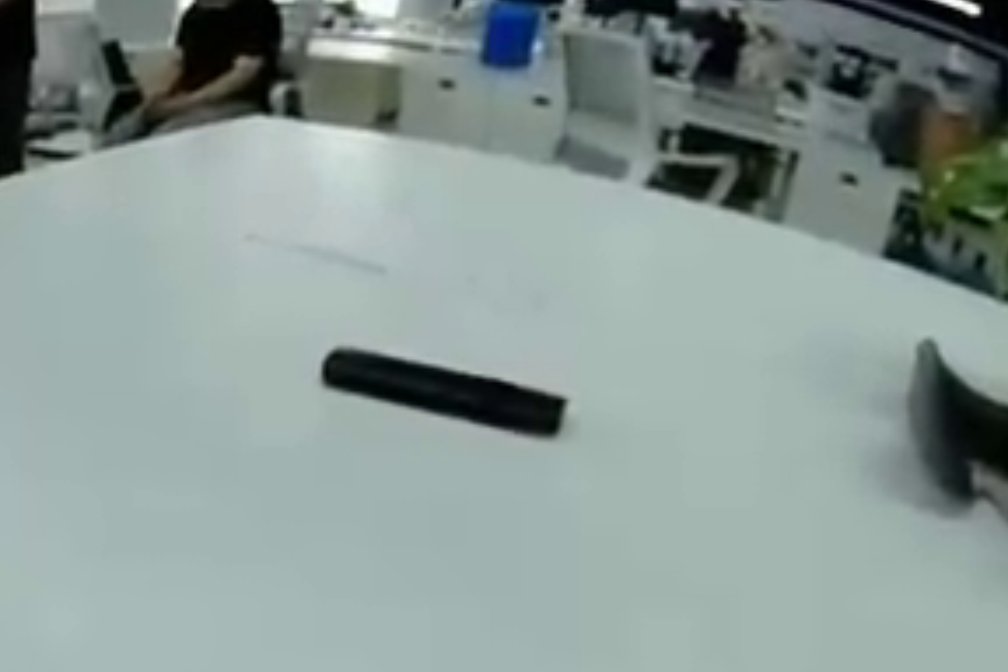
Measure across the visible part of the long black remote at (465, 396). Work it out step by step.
Physical size ≈ 15.2 cm
Edges: (323, 365), (562, 418)
Size in pixels = √((562 - 323)² + (418 - 365)²) = 245 px
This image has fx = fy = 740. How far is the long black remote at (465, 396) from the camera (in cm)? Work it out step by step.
Depth = focal length · physical size / size in pixels = 740 · 15.2 / 245 = 45.9 cm
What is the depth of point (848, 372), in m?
0.600
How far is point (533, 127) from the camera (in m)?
2.664
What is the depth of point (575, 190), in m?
1.036
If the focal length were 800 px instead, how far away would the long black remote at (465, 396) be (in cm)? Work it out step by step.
Depth = focal length · physical size / size in pixels = 800 · 15.2 / 245 = 49.6 cm
